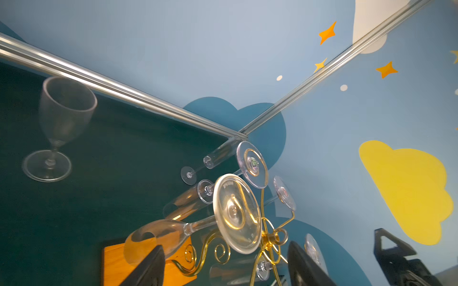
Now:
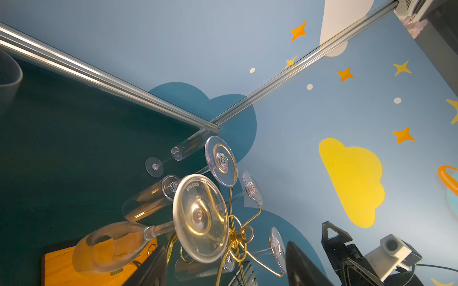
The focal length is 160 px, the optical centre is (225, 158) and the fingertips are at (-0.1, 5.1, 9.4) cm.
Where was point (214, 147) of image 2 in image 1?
[245, 151]
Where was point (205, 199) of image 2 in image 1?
[239, 197]
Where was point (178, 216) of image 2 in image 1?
[217, 209]
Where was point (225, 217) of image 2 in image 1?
[258, 218]
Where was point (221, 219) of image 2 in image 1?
[254, 220]
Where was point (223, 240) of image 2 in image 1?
[256, 238]
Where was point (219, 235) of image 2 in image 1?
[253, 232]
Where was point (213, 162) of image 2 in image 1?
[244, 166]
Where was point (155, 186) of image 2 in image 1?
[190, 191]
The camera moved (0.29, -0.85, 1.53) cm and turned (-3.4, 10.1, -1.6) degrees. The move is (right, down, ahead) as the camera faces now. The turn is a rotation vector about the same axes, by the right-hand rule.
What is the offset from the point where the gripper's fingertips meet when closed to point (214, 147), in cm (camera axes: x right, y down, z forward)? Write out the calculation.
Match in image 1: (245, 151)
Lens distortion: small
With the camera's turn undone = (245, 151) rotated by (3.4, -10.1, 1.6) degrees = (217, 142)
Shift in y = 142 - 147 = -5 px, too small to triangulate
Estimated depth ≈ 22.3 cm
Right of the camera = (x - centre x) * depth / focal length = (214 - 225) * 22.3 / 160 = -1.5 cm
Down from the camera = (y - centre y) * depth / focal length = (147 - 158) * 22.3 / 160 = -1.5 cm
From the fingertips = (right, down, depth) - fingertips = (-1.5, -1.5, 22.3) - (-0.1, 5.1, 9.4) = (-1.4, -6.6, 12.9) cm
Would closing now pinch that exact spot? no
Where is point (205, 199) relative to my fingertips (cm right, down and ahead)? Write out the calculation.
Match in image 1: (239, 197)
Lens distortion: small
With the camera's turn undone = (239, 197) rotated by (3.4, -10.1, 1.6) degrees = (210, 187)
Shift in y = 187 - 199 = -12 px
Pixels from centre = 187 - 158 = 29 px
Depth = (focal length * move down - pixels from centre * move ahead) / shift = (160 * (-0.85) - 29 * 1.53) / (-12) = (-136 - 44.37) / (-12) = -180.37 / (-12) = 15.0 cm
Right of the camera ≈ -1.9 cm
Down from the camera ≈ 3.6 cm
From the fingertips = (right, down, depth) - fingertips = (-1.9, 3.6, 15.0) - (-0.1, 5.1, 9.4) = (-1.8, -1.5, 5.6) cm
Would closing now pinch that exact spot? no
